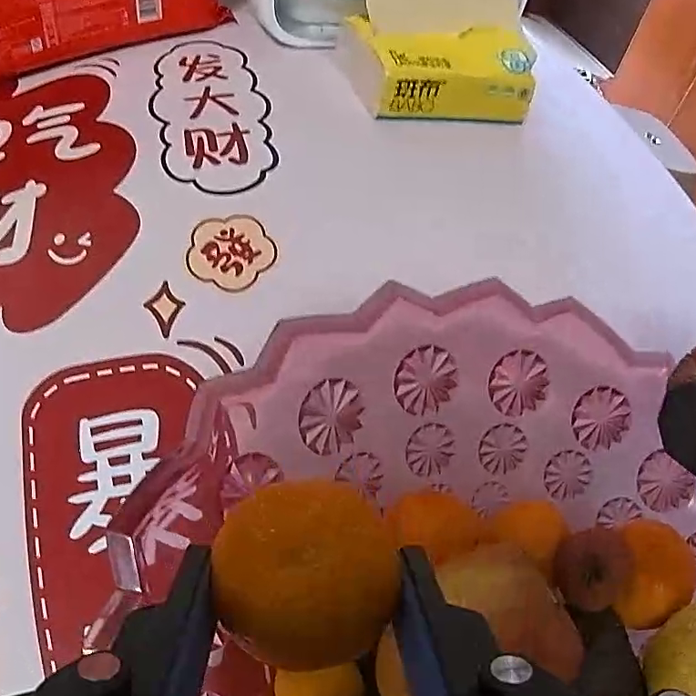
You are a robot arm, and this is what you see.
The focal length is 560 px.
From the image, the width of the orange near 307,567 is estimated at 36 mm.
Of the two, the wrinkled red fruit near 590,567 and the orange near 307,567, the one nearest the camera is the orange.
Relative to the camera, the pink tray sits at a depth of 222 mm.
